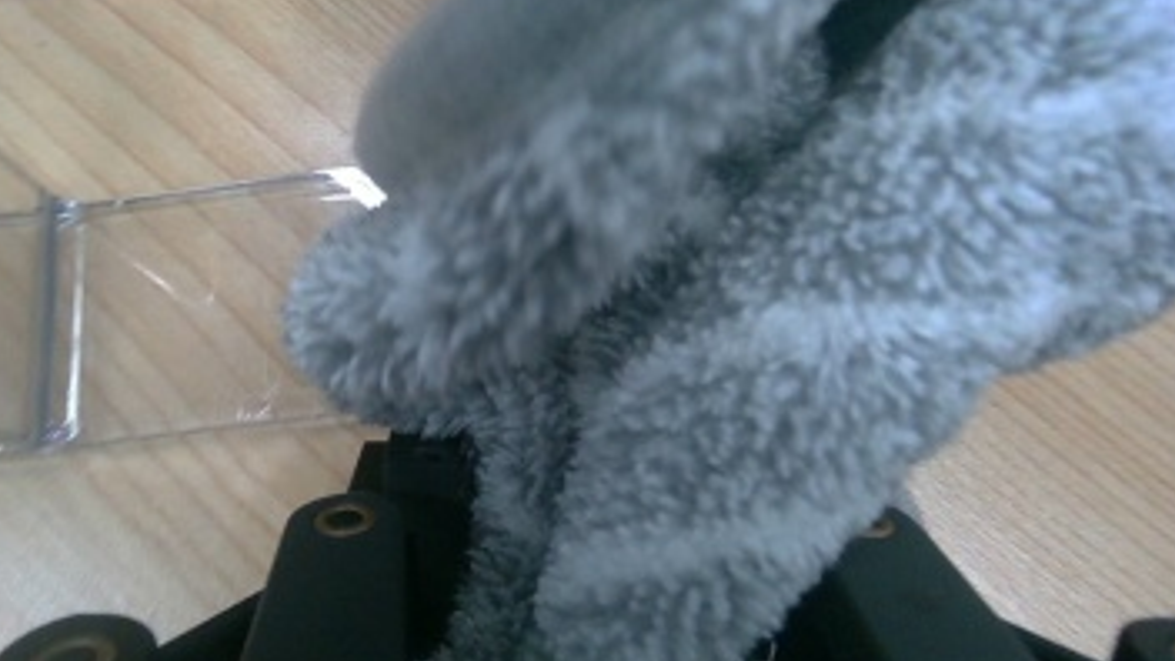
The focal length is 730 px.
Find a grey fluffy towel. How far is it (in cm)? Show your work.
Pixel: (796, 188)
Endpoints: (302, 360), (1043, 360)
Apparent size = 1043 - 302 = 741 px
True size ≈ 7.2 cm
Distance from the camera = focal length × true size / apparent size = 730 × 7.2 / 741 = 7.1 cm
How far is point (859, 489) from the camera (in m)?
0.062
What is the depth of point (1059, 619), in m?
0.112
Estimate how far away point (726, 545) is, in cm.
6.5
